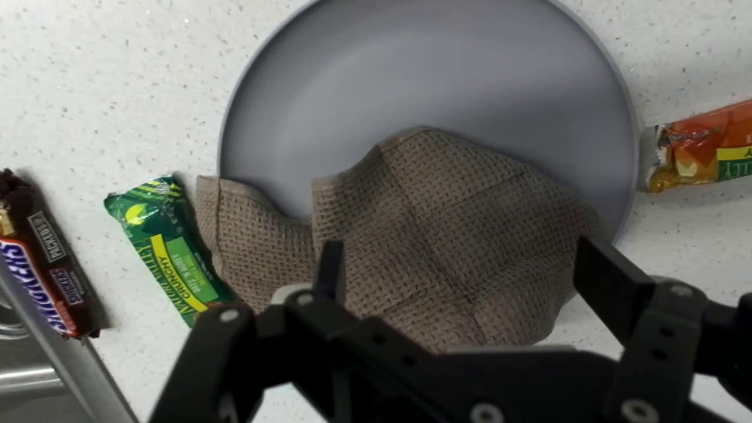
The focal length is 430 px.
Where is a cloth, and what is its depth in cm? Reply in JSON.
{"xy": [458, 227], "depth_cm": 24.2}
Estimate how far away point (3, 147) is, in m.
0.287
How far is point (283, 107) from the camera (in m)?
0.267
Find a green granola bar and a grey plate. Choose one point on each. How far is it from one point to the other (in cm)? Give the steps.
Green granola bar: pixel (153, 212), depth ≈ 28.1 cm
Grey plate: pixel (489, 69), depth ≈ 25.7 cm
Offset in the image plane ≈ 23.1 cm
Depth offset = 28.1 − 25.7 = 2.4 cm
Straight-line distance = √(offset in the image plane² + depth offset²) = √(23.1² + 2.4²) = 23.2 cm
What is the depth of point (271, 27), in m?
0.252
